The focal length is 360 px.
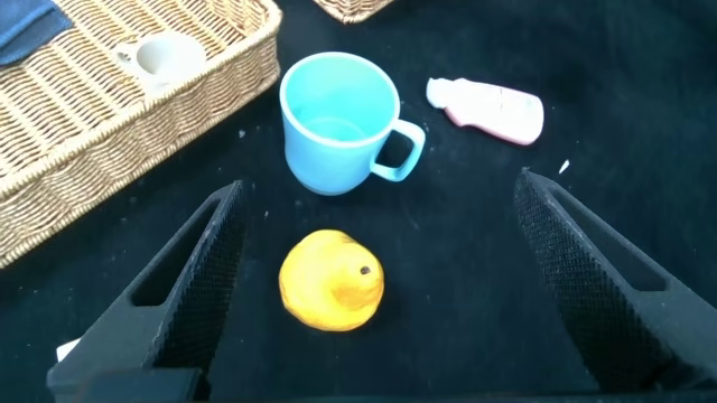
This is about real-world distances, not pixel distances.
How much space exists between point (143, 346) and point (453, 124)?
353 mm

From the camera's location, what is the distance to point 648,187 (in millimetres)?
376

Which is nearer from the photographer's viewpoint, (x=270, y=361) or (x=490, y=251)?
(x=270, y=361)

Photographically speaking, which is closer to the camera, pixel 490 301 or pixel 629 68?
pixel 490 301

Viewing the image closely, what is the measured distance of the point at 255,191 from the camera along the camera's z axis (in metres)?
0.305

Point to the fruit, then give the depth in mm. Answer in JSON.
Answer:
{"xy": [331, 279], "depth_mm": 220}

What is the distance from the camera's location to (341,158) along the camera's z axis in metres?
0.245

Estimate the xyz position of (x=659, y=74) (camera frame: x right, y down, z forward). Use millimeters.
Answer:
(389, -159, 452)

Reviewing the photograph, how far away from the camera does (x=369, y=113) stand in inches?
11.27

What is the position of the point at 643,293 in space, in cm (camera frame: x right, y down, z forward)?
(6.0, 1.9, 7.3)

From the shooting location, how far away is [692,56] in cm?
47.6

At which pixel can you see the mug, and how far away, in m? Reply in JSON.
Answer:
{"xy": [337, 121], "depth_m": 0.315}

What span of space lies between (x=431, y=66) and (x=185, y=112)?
10.22 inches

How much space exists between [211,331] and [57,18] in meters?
0.383

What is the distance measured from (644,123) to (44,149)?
597 millimetres

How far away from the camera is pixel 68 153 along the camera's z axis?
0.224m

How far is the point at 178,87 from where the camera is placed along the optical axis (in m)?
0.257

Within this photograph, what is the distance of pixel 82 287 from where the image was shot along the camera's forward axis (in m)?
0.255

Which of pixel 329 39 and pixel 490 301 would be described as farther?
pixel 329 39
